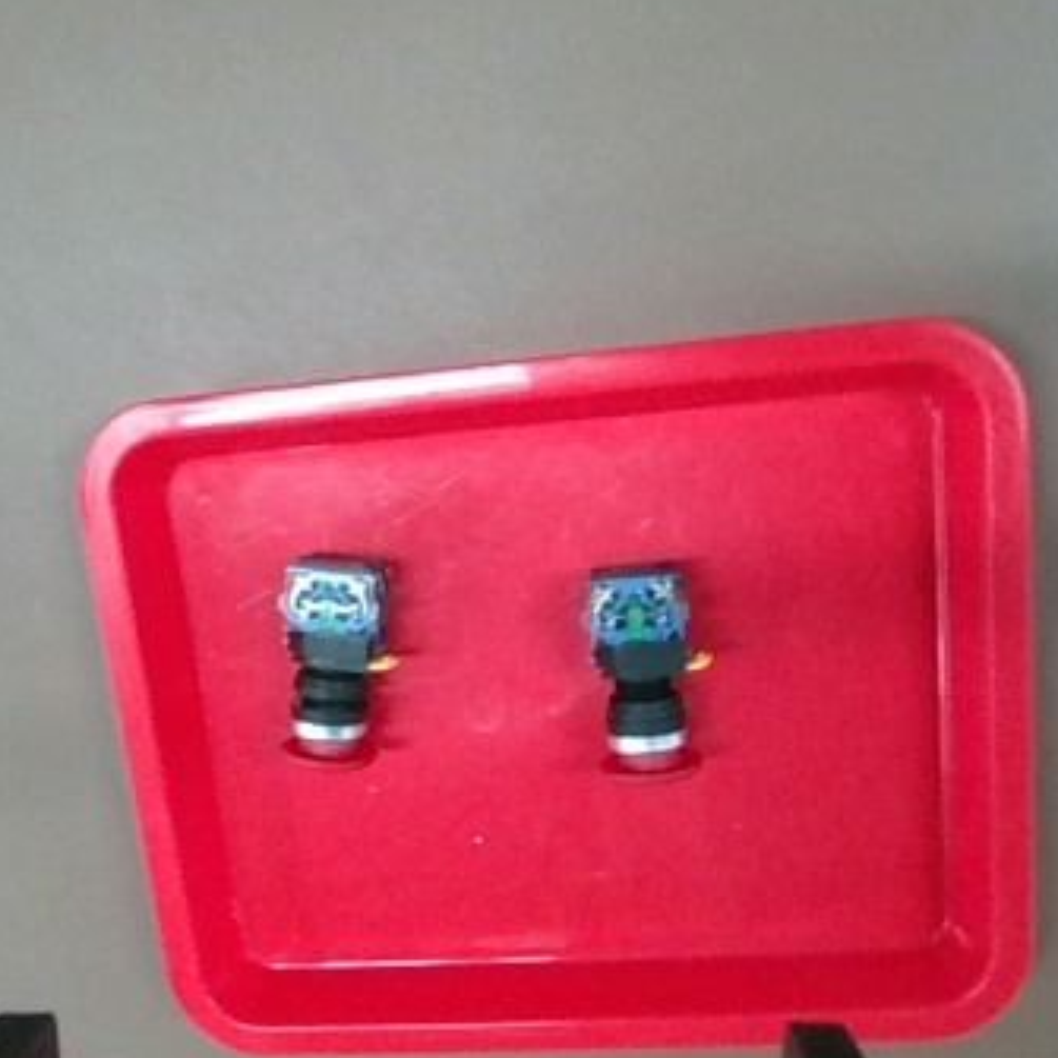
**Question:** Verify: width of the red tray > 80 cm? Return a boolean.
**Answer:** False

**Question:** At what distance from the camera does the red tray appear (cm)? Number only.
**Answer:** 49.7

